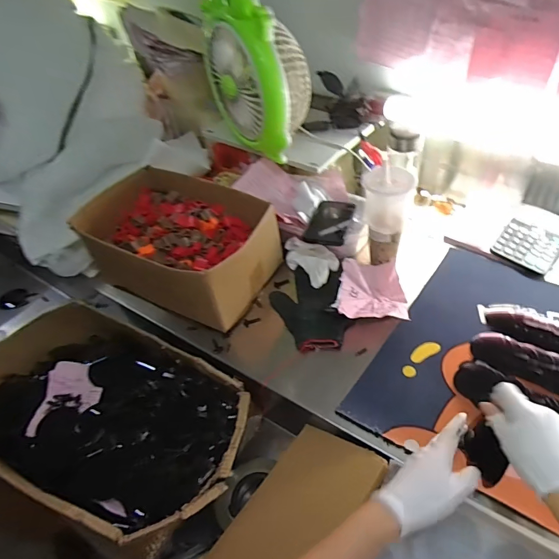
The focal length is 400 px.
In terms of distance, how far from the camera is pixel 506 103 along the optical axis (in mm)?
688

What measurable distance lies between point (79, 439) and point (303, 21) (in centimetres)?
89.2

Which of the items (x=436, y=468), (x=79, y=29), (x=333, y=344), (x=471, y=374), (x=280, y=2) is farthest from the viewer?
(x=79, y=29)

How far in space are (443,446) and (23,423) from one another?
2.125 feet

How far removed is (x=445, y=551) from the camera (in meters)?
0.414

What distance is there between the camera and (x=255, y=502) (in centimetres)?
53.1

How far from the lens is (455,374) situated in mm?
561

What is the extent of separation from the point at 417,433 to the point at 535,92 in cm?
60.3

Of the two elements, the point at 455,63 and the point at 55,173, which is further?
the point at 55,173

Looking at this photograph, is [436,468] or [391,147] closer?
[436,468]

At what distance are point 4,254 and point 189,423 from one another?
111.6cm

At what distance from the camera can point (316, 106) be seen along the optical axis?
3.115 feet

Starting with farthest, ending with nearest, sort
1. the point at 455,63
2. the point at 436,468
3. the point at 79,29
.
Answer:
the point at 79,29 > the point at 455,63 > the point at 436,468

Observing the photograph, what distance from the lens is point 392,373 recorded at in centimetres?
59.0

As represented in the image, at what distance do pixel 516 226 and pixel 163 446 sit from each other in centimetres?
75.5

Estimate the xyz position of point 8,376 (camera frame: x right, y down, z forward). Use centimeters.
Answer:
(-46.5, 18.4, 79.8)

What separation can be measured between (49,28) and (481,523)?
4.076 ft

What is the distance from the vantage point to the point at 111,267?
803 mm

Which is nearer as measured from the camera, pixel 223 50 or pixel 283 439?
pixel 283 439

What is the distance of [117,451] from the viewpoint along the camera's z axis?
622mm

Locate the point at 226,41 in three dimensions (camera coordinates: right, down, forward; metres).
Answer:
(-0.072, -0.387, 0.744)

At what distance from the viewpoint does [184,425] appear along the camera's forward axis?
63.6 centimetres

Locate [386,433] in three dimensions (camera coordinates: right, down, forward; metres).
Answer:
(0.153, 0.218, 0.515)
